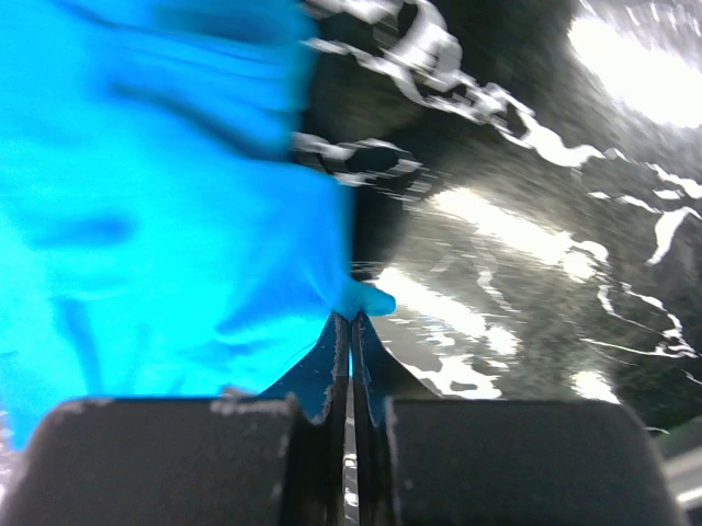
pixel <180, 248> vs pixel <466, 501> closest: pixel <466, 501>
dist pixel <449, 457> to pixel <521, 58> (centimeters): 13.1
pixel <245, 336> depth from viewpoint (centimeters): 23.6
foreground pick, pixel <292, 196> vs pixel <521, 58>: pixel <521, 58>
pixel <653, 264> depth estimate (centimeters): 15.5
